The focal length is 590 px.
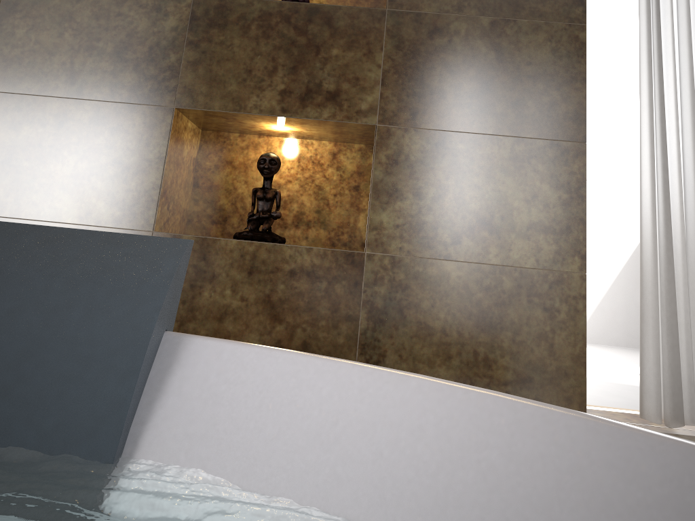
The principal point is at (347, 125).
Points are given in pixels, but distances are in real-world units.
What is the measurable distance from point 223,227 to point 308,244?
0.28 m

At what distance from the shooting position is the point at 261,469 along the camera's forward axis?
61 centimetres

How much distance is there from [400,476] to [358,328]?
39.9 inches

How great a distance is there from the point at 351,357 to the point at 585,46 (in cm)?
109

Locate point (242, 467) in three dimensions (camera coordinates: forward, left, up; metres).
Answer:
(0.62, 0.11, -0.36)

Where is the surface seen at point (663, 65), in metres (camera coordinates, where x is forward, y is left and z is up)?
(1.67, -0.90, 0.17)

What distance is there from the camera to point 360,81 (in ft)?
5.58

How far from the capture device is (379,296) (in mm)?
1558

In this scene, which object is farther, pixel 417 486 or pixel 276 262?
pixel 276 262

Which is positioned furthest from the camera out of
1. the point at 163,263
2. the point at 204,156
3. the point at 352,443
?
the point at 204,156

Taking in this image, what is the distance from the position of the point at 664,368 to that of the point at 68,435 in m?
1.37

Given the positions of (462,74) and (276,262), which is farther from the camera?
(462,74)

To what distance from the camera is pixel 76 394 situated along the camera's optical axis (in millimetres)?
680

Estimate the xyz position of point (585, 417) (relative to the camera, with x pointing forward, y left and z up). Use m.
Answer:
(0.51, -0.21, -0.25)

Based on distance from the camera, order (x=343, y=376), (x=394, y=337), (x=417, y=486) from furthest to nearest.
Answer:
(x=394, y=337) → (x=343, y=376) → (x=417, y=486)

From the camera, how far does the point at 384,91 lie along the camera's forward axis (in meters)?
1.69

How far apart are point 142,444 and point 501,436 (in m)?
0.40

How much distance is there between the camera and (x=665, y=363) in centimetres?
144

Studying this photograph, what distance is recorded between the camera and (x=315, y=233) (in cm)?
188

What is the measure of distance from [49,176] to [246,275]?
2.07 feet

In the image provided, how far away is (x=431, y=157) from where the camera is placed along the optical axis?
1643 mm

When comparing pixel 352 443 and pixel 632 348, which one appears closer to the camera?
pixel 352 443

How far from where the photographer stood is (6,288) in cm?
77
